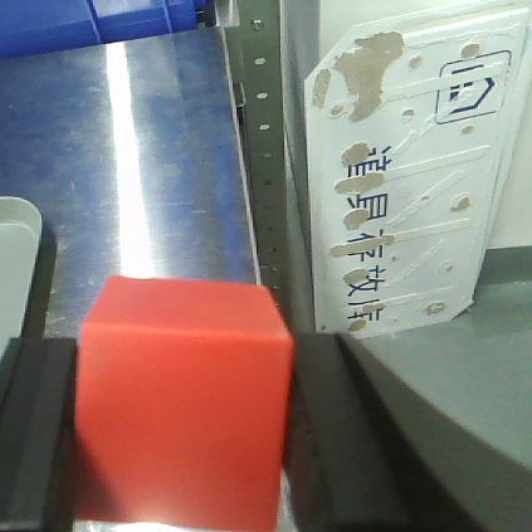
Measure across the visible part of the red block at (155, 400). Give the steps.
True size ~ 3.3 cm
Opposite edges: (76, 394), (286, 410)
Size in pixels = sqrt((286 - 76)**2 + (410 - 394)**2) = 211 px
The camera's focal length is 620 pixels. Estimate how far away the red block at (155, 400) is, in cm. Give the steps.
Distance = focal length * true size / size in pixels = 620 * 3.3 / 211 = 9.7 cm
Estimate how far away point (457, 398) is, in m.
1.07
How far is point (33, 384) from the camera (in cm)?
9.6
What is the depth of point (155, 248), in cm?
37.5
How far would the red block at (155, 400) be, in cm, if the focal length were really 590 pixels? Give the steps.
Distance = focal length * true size / size in pixels = 590 * 3.3 / 211 = 9.2 cm
